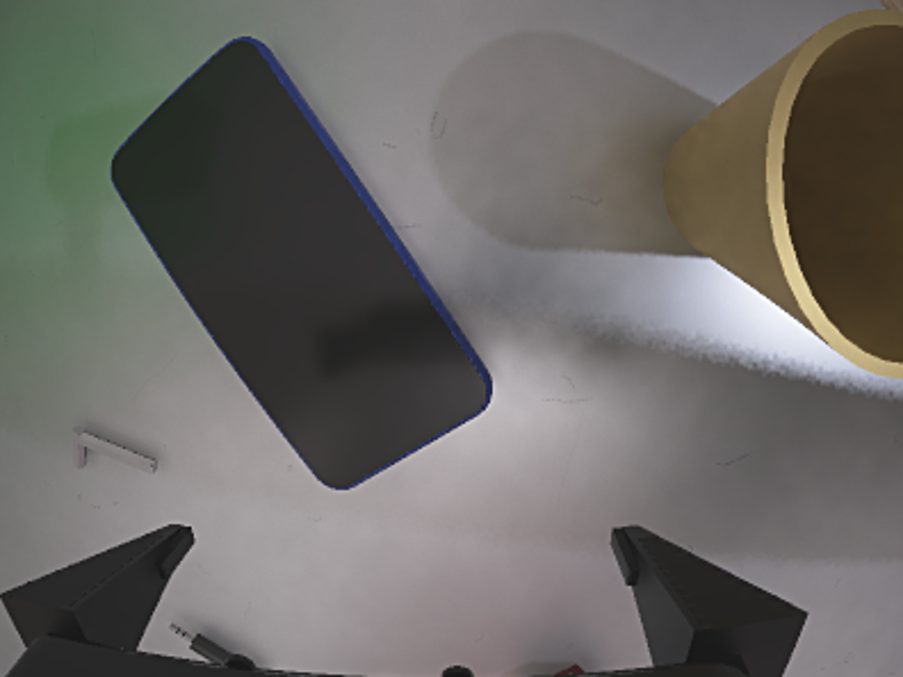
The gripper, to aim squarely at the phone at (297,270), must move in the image up.
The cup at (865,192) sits 0.157 metres from the gripper's fingertips.
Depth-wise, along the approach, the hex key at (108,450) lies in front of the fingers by 0.073 metres.
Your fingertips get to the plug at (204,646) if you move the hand 0.115 metres to the left, 0.119 metres down and 0.073 metres forward.
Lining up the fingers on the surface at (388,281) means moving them 0.007 metres to the left and 0.053 metres up.
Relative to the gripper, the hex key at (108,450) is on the left.
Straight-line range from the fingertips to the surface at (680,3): 0.184 metres.
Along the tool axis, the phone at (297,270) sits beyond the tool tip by 0.064 metres.
